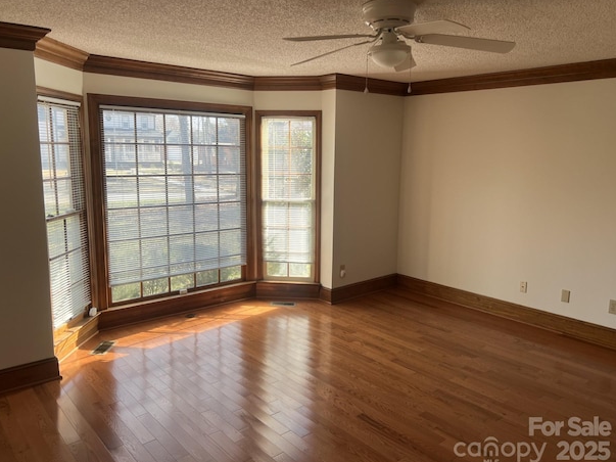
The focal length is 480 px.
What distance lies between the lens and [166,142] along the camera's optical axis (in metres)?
4.70

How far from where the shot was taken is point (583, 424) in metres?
3.06

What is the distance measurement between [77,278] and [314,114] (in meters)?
2.88

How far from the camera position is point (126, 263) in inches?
182

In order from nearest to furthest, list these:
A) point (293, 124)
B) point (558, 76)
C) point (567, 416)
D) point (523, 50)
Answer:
1. point (567, 416)
2. point (523, 50)
3. point (558, 76)
4. point (293, 124)

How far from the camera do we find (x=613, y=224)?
419cm

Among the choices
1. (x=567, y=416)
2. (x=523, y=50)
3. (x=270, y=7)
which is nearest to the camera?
(x=270, y=7)

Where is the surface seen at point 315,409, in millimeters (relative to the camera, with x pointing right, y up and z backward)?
(47, -1180, -3167)

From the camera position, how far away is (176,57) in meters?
4.15

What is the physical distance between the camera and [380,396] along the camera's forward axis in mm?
3361

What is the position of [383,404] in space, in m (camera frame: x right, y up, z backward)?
(0.51, -1.18, -3.25)

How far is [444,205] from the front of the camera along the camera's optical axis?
18.1 feet

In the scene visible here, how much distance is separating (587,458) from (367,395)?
135 cm

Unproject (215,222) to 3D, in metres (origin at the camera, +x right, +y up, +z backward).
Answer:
(-1.01, 0.09, -5.19)

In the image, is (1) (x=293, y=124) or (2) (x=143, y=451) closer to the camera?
(2) (x=143, y=451)

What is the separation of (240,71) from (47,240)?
2.46 metres

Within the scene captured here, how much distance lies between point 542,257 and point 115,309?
13.7 feet

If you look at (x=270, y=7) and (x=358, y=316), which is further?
(x=358, y=316)

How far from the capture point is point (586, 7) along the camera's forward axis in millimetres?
2608

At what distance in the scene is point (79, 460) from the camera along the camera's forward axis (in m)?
2.62

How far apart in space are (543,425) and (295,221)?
322 centimetres

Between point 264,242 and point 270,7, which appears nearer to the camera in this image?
point 270,7

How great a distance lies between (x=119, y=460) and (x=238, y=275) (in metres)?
3.00
